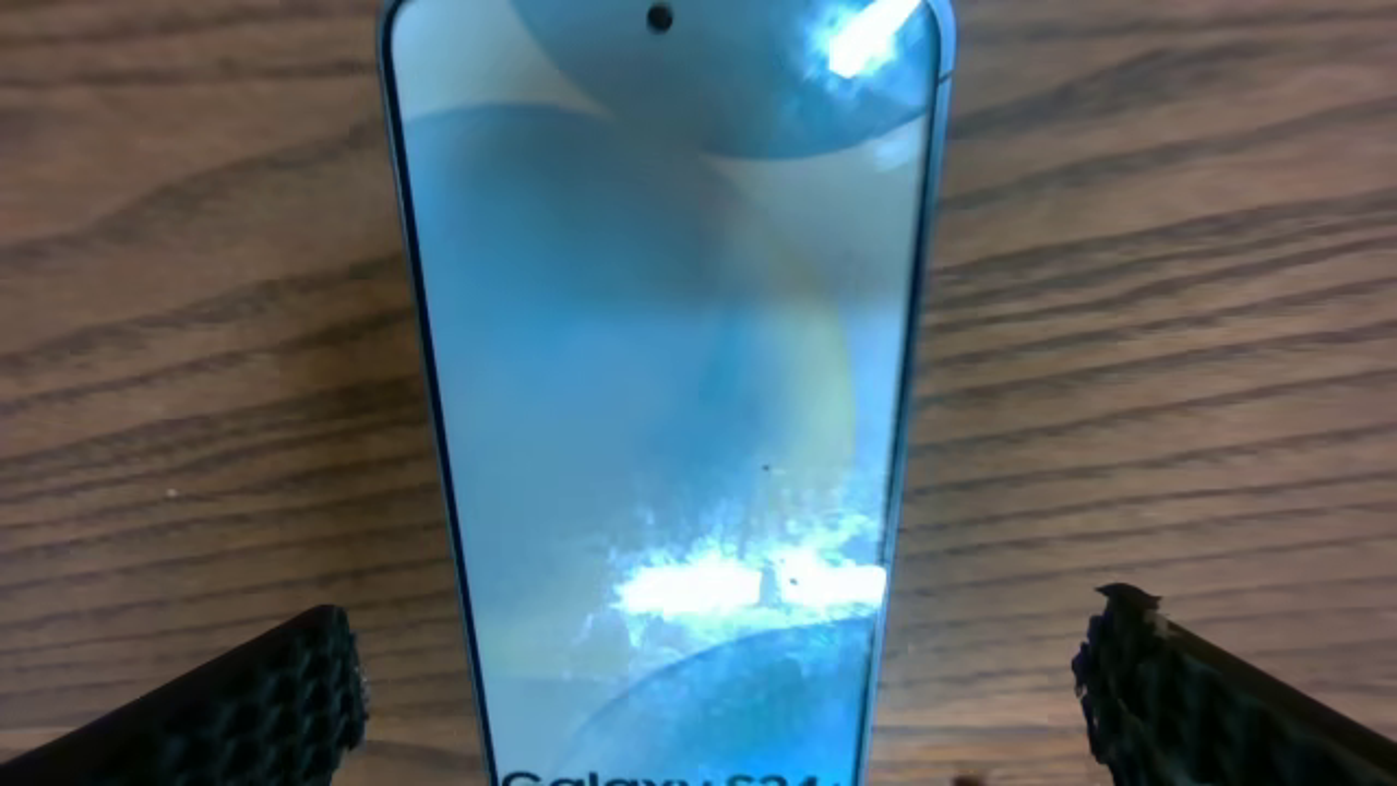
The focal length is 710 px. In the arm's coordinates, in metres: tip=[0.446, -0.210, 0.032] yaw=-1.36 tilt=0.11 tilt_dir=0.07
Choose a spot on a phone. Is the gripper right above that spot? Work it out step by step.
Phone: at (666, 156)
Spot straight below the gripper: (692, 546)
Error right in the picture: about -0.004 m
Error up in the picture: about 0.061 m
Picture right, in the arm's axes = (cos(yaw), sin(yaw)) = (cos(-1.36), sin(-1.36)) = (0.209, -0.978)
Picture up, in the arm's axes = (-sin(yaw), cos(yaw)) = (0.978, 0.209)
Move = error right * picture right + error up * picture up = -0.004 * (0.209, -0.978) + 0.061 * (0.978, 0.209) = (0.059, 0.017) m
Goal = tip + move = (0.446, -0.210) + (0.059, 0.017) = (0.505, -0.193) m
Distance to move = sqrt(0.059^2 + 0.017^2) = 0.061 m
Lined up (within 0.02 m)? 0.061 >= 0.02, so no
